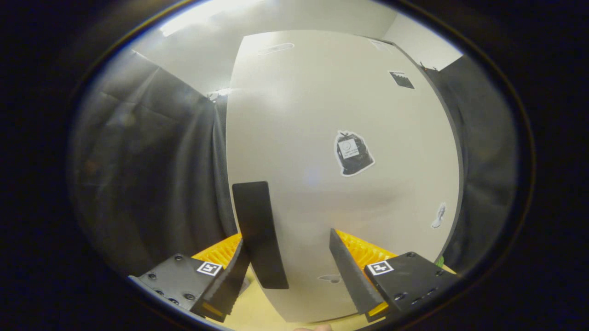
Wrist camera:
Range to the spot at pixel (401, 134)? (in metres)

0.143 metres

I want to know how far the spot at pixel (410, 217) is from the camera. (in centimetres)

13.4 centimetres

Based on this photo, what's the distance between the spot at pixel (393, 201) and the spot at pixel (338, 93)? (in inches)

6.0 inches

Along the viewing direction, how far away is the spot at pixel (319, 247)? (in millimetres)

139 millimetres

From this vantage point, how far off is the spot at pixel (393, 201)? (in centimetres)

13.7 centimetres

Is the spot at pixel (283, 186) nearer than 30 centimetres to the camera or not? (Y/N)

Y

